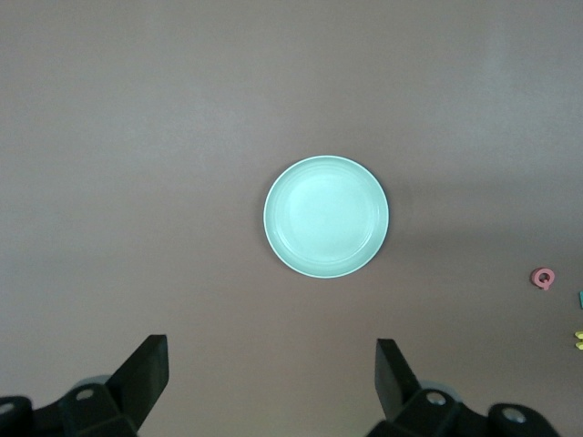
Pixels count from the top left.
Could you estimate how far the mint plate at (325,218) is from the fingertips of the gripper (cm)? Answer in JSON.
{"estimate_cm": 43.4}
